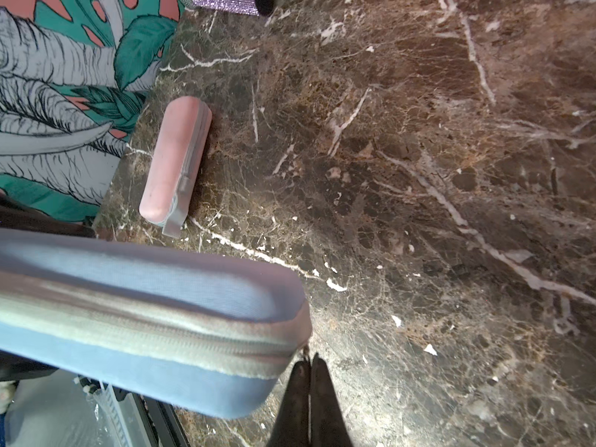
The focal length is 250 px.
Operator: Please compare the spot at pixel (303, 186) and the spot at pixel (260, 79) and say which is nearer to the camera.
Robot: Looks like the spot at pixel (303, 186).
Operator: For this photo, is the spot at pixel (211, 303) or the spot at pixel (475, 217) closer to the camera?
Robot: The spot at pixel (211, 303), it seems.
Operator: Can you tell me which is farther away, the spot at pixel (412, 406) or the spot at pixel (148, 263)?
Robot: That would be the spot at pixel (412, 406).
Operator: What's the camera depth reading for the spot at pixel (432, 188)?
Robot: The camera is 7.8 inches from the spot at pixel (432, 188).
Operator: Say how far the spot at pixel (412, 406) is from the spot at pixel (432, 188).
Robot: I'd say 6.1 inches.
